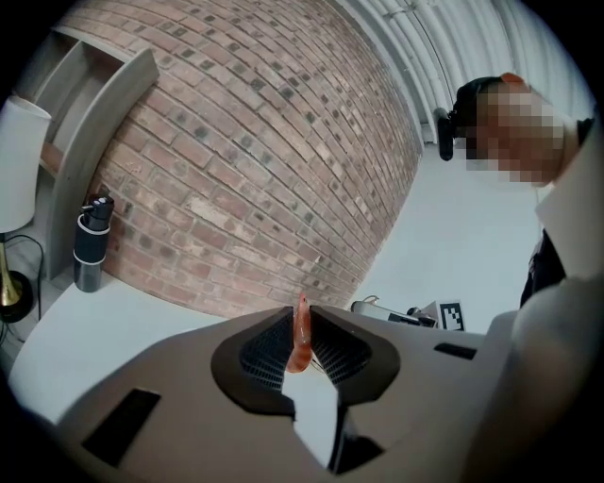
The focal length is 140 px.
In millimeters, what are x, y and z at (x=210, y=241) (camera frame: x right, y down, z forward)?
(-276, 4, 396)

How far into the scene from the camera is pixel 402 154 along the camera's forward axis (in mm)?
803

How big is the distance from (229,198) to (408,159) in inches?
49.41

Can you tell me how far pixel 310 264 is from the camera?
643mm

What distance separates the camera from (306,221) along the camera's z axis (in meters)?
0.556

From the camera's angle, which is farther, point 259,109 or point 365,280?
point 365,280

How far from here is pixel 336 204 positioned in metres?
0.612

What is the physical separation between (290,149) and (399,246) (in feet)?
3.137

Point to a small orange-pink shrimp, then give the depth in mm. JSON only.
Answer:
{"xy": [300, 339], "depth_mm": 98}

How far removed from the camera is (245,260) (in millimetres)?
476

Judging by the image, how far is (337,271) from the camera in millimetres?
770

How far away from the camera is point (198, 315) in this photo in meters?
0.413

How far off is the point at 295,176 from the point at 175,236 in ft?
1.405

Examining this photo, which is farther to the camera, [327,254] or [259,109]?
[327,254]

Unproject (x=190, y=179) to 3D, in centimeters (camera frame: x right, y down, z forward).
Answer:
(-30.1, -16.3, 31.4)

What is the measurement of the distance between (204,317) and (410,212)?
55.29 inches

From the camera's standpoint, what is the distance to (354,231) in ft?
2.432

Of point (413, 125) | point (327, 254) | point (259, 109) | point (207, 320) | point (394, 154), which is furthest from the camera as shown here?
point (413, 125)
